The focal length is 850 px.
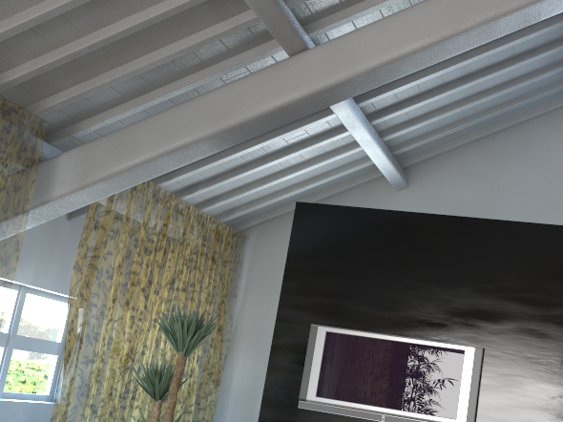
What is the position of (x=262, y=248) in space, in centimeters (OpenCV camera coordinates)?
(-19, 39, 877)

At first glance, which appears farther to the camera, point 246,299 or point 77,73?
point 246,299

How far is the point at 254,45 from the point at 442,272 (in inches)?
87.1

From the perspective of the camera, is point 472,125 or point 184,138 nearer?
point 184,138

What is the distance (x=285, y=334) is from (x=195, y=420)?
14.7 metres

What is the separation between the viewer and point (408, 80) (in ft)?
22.0

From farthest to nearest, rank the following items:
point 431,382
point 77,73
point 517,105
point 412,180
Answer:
point 412,180
point 517,105
point 431,382
point 77,73

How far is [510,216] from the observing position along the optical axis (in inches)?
314

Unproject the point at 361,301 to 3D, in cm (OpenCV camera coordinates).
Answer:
(62, 70, 654)

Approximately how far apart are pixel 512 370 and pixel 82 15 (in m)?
3.77

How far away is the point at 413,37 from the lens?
17.0 feet

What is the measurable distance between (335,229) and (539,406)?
6.75 ft

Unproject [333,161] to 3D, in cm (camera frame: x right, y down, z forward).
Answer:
(49, -46, 796)

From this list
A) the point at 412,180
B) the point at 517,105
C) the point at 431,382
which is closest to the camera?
the point at 431,382

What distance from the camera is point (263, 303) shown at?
8612 mm

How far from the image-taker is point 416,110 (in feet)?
24.2

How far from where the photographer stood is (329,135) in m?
7.30

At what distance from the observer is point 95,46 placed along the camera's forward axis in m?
5.19

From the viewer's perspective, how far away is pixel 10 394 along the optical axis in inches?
283

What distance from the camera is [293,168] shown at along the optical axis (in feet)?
25.6

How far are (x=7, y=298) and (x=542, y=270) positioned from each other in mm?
6274

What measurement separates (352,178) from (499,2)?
3616 millimetres

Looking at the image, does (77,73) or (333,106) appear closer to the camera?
(77,73)
